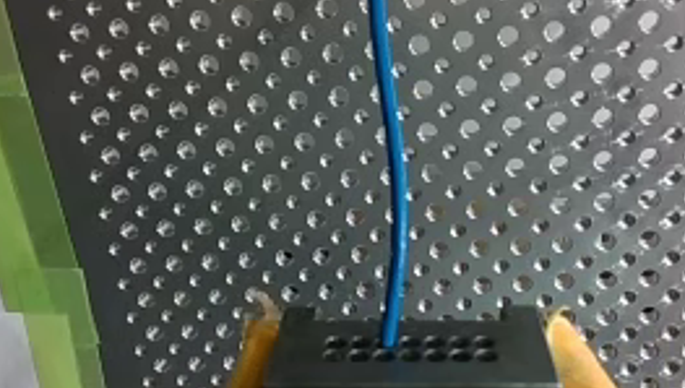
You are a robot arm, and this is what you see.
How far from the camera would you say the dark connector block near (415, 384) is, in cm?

10.1cm

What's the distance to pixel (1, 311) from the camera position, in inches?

17.6in

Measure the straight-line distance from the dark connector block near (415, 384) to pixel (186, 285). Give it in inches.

13.0in

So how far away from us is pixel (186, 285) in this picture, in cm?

41.9cm

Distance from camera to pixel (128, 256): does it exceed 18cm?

yes

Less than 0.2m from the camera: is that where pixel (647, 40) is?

no

